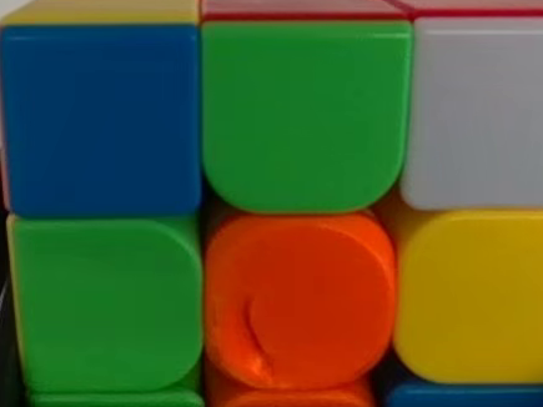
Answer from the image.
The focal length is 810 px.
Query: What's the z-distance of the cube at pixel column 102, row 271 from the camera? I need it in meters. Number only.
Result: 0.079
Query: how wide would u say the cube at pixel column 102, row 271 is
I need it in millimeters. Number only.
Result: 18
